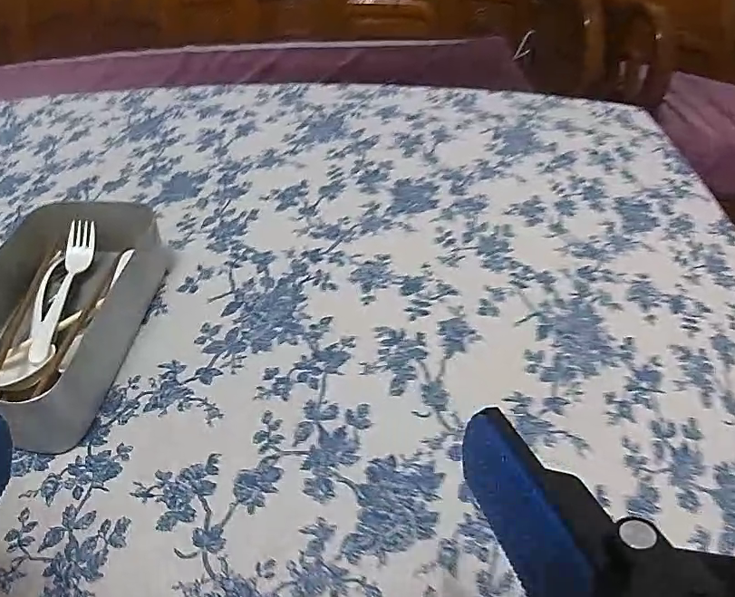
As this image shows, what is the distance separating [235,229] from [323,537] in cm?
29.3

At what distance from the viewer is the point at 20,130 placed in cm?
65.4

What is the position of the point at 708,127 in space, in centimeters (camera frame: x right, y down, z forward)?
(66.6, -29.6, 88.0)

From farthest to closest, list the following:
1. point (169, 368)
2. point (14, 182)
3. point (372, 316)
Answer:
point (14, 182) → point (372, 316) → point (169, 368)

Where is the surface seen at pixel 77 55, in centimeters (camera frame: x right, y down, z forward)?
(-79.0, -68.9, 130.8)

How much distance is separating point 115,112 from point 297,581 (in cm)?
66.3

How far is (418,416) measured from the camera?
0.341m

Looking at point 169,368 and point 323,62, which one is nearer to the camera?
point 169,368

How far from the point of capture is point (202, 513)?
282 millimetres

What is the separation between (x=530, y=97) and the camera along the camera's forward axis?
2.370ft

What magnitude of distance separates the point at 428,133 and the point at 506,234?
20.0 centimetres

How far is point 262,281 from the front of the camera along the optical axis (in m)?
0.429

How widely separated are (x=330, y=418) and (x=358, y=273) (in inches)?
5.50

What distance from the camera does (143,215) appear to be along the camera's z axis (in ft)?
1.356

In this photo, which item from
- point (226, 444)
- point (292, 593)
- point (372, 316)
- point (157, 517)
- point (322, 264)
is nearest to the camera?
point (292, 593)

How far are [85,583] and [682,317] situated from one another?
0.456 m

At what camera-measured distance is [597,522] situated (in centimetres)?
8.5

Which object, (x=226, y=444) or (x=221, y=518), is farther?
(x=226, y=444)

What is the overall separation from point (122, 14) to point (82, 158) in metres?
0.944

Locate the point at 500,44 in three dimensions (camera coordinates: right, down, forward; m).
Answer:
(0.341, -0.582, 1.204)

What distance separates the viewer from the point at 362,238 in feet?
1.553

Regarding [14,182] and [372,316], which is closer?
[372,316]

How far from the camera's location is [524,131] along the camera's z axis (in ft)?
2.104
